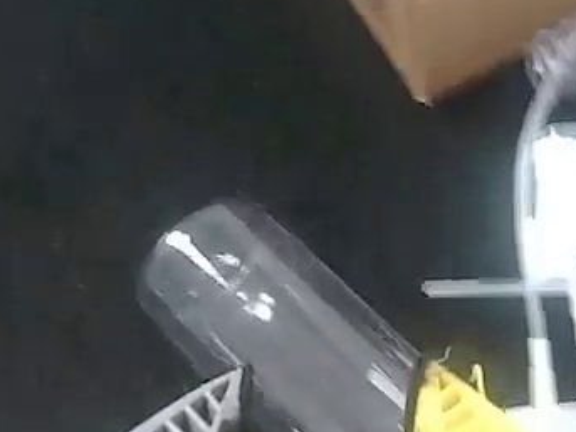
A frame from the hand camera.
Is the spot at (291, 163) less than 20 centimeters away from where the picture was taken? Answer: nope
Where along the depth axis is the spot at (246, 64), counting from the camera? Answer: 27.6 centimeters
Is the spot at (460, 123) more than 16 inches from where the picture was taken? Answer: nope
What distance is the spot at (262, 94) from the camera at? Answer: 26.8 centimeters
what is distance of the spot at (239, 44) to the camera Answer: 28.1 centimeters
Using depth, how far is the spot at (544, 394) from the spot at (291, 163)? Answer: 10.8 centimeters
